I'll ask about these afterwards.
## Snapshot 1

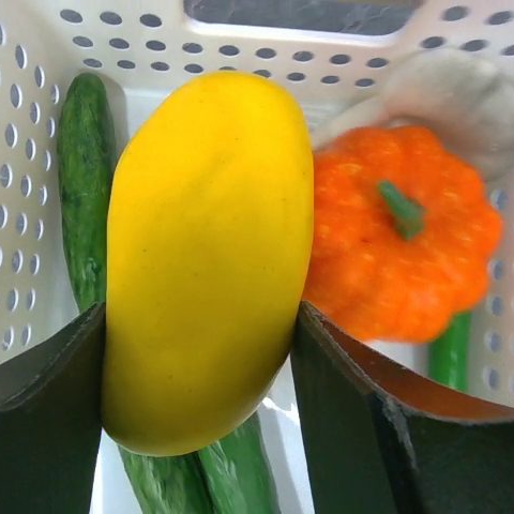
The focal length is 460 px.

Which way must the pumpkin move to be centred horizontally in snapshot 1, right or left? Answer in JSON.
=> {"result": "left"}
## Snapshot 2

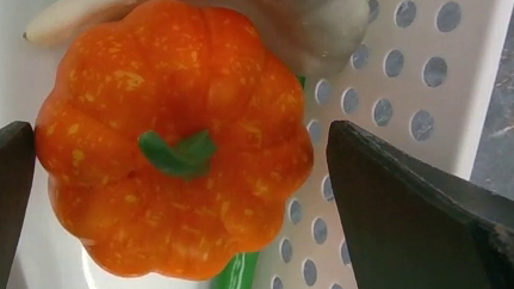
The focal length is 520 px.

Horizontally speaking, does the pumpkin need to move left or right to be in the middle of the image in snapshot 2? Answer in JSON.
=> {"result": "right"}
